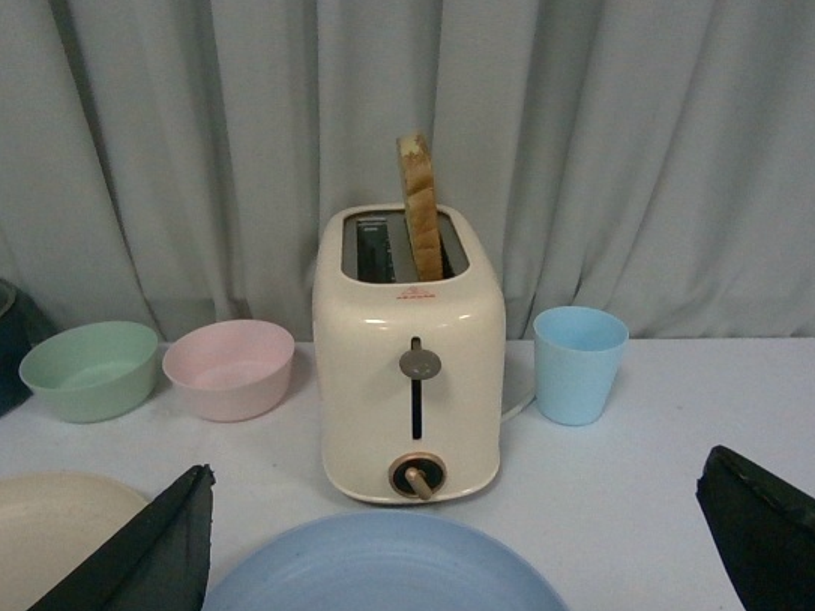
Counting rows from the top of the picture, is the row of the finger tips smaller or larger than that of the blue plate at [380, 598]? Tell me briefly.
The row number is smaller for the finger tips.
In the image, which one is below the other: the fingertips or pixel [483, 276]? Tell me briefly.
In the image, the fingertips are below pixel [483, 276].
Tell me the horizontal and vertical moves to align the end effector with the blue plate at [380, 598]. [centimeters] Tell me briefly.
Just 1.0cm to the left and 25.1cm down.
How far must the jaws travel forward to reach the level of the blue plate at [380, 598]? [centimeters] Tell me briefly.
About 15.8cm, forward only.
